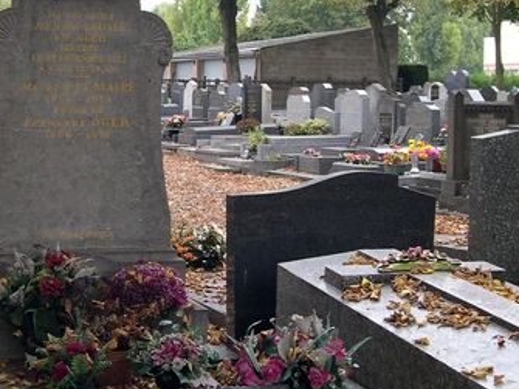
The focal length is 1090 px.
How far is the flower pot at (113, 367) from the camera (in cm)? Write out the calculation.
Edges: (116, 351), (116, 388)
Real size ~ 19.5 cm
Size in the image = 388 - 351 = 37 px
Depth = focal length * real size / size in the image = 1090 * 19.5 / 37 = 574.5 cm
